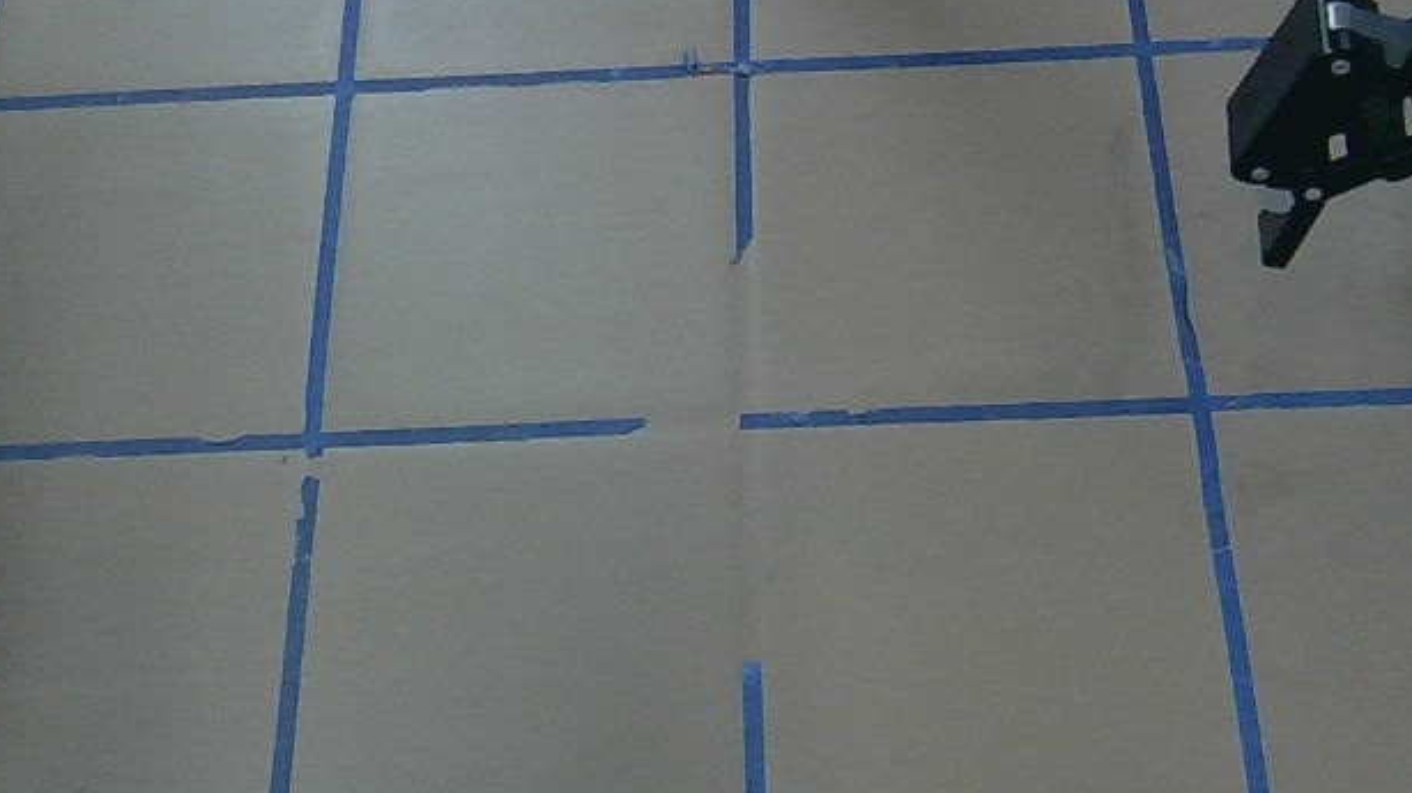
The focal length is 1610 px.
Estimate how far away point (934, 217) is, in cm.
93.2
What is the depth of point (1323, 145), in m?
0.481
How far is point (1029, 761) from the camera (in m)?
0.798
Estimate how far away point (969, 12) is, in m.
0.988
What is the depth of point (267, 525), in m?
0.871
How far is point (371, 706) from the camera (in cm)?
82.8
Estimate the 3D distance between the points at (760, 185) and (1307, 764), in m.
0.437
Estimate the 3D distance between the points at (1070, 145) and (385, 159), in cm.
40.8
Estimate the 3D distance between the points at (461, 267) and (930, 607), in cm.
33.7
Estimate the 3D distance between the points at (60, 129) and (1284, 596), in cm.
76.6
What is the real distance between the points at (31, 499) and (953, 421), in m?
0.510
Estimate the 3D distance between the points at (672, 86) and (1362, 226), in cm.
41.0
